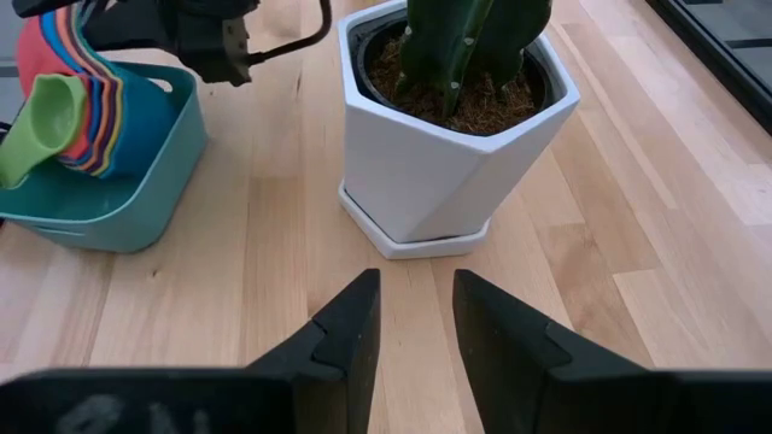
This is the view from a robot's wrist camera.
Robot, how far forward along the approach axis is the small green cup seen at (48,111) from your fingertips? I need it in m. Roughly 0.157 m
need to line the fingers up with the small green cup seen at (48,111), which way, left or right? Left
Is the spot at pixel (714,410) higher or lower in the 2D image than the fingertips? Lower
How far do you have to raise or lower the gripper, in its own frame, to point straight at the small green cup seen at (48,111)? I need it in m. Up 0.031 m
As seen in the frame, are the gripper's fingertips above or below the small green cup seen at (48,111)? Below
